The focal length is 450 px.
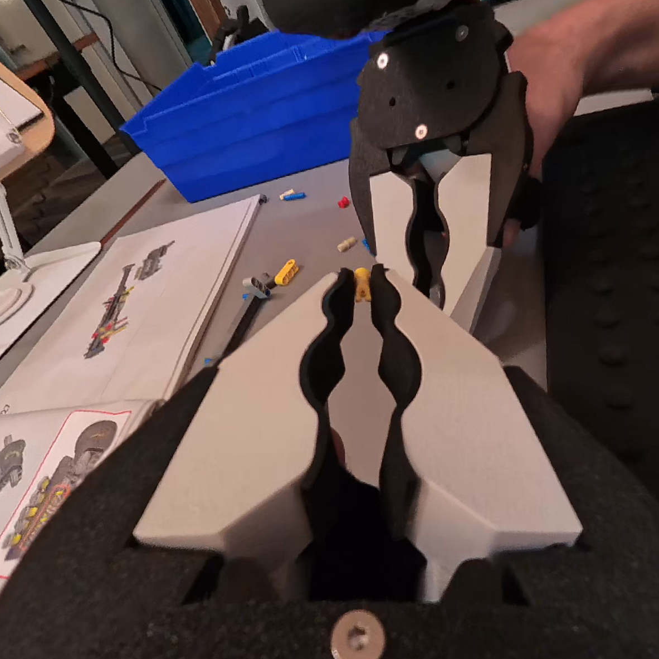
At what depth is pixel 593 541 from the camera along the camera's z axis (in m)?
0.061

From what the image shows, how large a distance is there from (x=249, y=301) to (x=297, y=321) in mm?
235

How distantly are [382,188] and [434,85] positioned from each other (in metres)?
0.051

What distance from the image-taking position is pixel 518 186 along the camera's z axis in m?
0.187

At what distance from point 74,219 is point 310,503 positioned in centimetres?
74.5

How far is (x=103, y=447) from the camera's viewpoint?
28.8 centimetres

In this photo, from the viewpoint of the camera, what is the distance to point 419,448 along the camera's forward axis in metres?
0.077

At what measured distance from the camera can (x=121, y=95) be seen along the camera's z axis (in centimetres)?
471.2

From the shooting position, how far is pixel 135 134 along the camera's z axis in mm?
491

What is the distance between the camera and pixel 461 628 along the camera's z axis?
0.163 ft

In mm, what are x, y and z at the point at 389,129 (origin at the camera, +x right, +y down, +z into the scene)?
(31, -98, 217)

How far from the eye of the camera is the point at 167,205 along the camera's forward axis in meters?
0.586

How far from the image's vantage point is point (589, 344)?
0.187m

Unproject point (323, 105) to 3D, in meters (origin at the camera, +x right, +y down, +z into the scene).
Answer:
(-0.003, -0.214, 0.430)

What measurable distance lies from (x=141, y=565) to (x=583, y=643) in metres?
0.056

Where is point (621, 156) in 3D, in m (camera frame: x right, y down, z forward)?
(0.185, -0.109, 0.267)
